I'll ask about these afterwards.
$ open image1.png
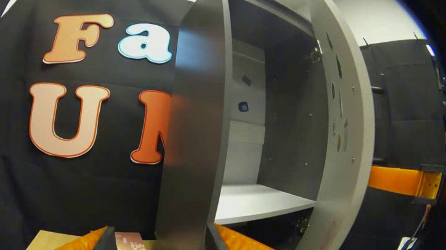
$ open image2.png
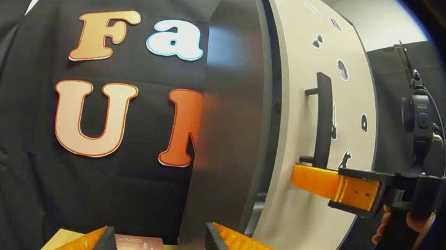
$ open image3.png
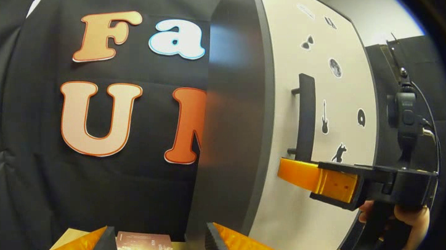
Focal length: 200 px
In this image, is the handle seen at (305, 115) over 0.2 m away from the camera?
yep
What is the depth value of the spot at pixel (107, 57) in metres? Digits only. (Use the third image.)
0.621
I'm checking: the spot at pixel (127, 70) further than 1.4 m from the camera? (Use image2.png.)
nope
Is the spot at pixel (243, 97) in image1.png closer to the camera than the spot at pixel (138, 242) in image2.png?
nope
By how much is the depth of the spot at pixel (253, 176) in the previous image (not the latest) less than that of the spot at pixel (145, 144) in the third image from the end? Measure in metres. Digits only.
0.393
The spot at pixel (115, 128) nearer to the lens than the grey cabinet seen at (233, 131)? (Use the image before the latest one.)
nope
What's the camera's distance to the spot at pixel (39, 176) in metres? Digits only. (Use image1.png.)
0.451
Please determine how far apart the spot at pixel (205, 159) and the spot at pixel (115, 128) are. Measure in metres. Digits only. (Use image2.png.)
0.344
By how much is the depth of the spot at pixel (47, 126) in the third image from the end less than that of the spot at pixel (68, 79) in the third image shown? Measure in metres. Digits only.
0.078
